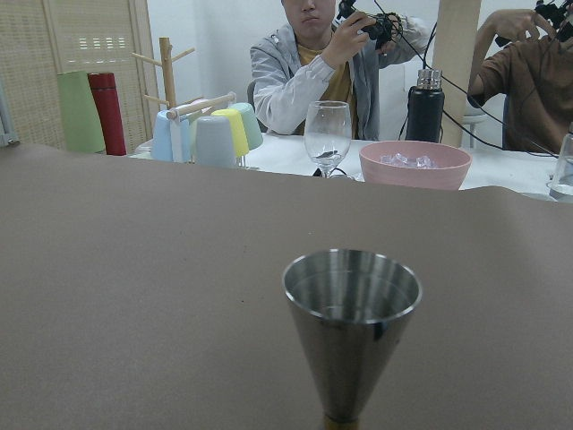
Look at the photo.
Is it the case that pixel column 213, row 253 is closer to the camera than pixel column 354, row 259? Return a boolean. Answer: False
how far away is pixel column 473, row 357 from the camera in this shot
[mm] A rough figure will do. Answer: 270
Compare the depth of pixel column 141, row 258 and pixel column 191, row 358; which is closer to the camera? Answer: pixel column 191, row 358
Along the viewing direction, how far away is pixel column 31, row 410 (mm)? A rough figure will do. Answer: 233
